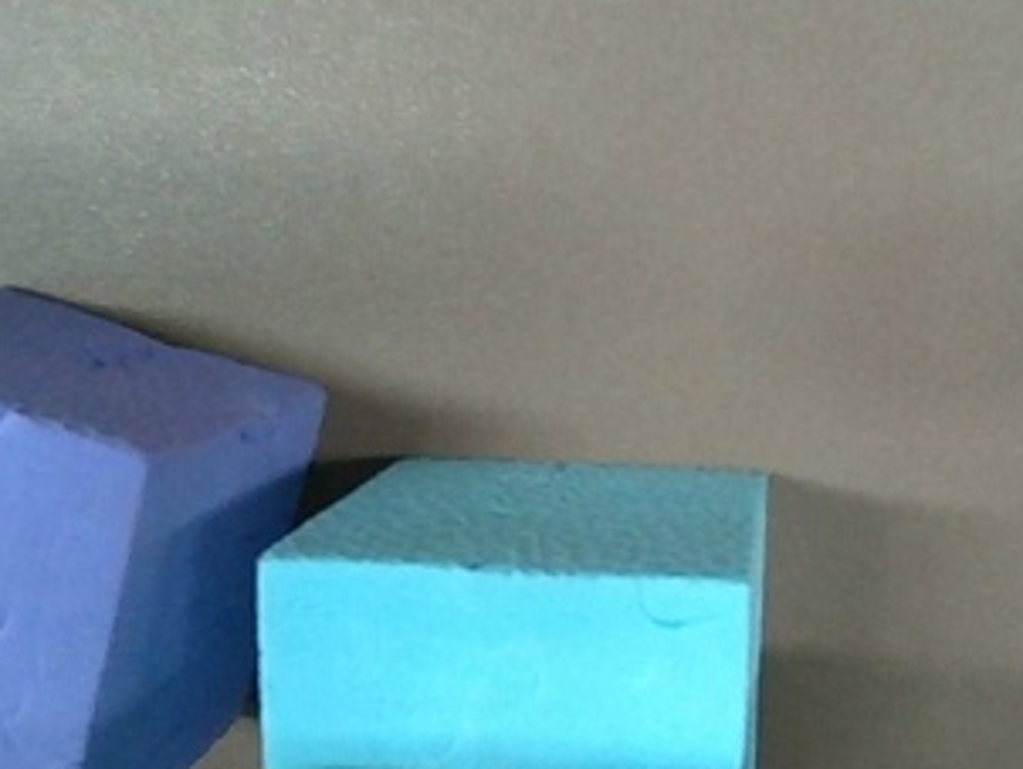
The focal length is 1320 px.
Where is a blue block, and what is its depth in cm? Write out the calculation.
Pixel: (509, 655)
Opposite edges: (265, 738), (752, 759)
Apparent size = √((752 - 265)² + (759 - 738)²) = 487 px
Actual size ≈ 5.9 cm
Depth = focal length × actual size / apparent size = 1320 × 5.9 / 487 = 16.0 cm
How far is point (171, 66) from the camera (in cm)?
20.4
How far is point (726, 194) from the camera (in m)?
0.201
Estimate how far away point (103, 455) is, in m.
0.157
